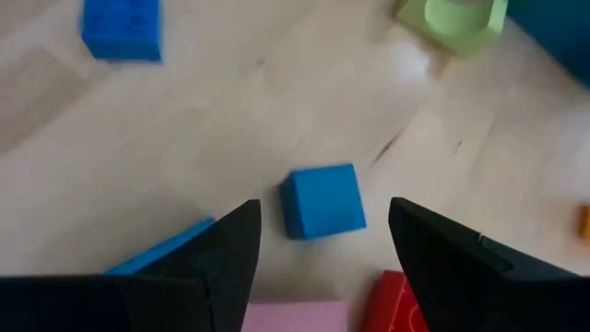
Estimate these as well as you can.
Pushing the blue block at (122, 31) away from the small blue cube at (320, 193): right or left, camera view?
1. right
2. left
2
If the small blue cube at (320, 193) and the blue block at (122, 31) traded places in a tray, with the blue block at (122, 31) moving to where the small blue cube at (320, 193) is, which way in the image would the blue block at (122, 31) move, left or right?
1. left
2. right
2
